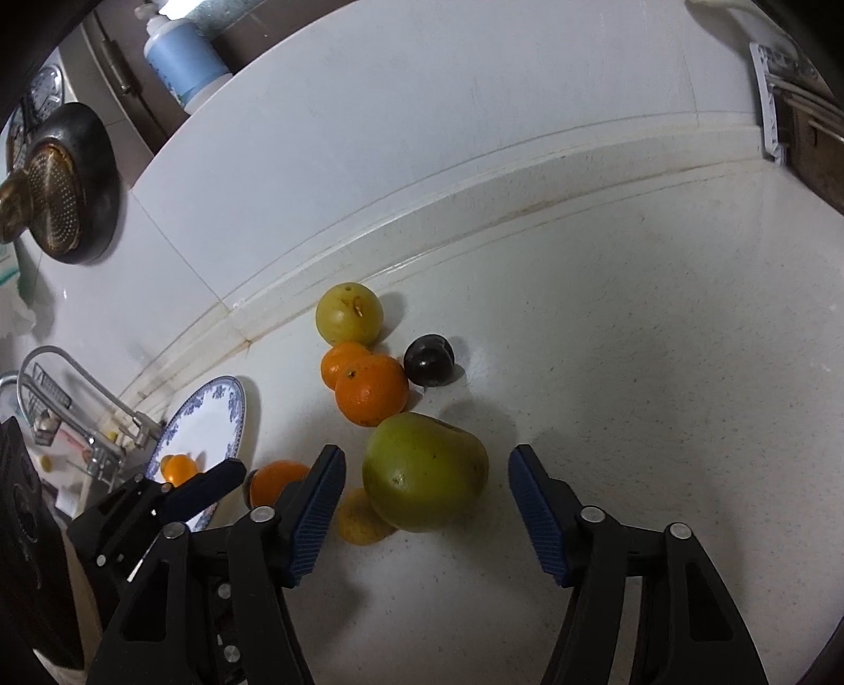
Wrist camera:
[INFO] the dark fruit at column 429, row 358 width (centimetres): 3
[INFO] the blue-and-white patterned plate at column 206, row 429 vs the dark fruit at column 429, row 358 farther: blue-and-white patterned plate
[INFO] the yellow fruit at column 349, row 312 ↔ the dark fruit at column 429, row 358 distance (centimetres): 7
